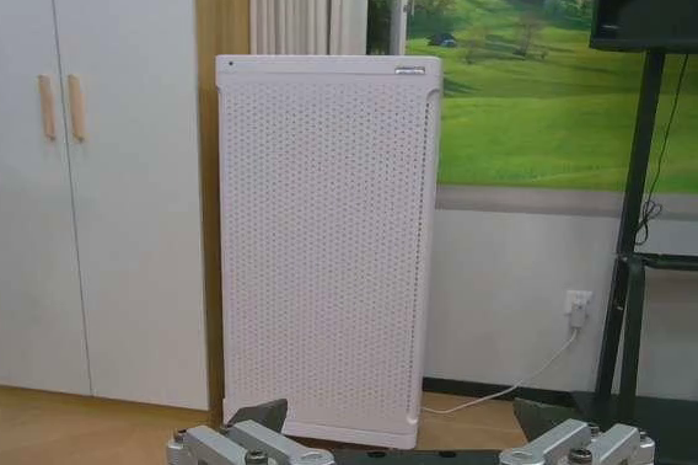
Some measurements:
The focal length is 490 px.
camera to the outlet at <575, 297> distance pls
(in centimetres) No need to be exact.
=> About 166 centimetres
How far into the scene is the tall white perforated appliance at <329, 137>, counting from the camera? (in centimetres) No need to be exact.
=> About 118 centimetres
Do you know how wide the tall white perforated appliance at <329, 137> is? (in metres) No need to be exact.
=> About 0.55 metres
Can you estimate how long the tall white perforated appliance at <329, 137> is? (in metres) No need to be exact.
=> About 0.99 metres
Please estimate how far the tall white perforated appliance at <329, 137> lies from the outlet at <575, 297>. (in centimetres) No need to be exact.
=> About 101 centimetres
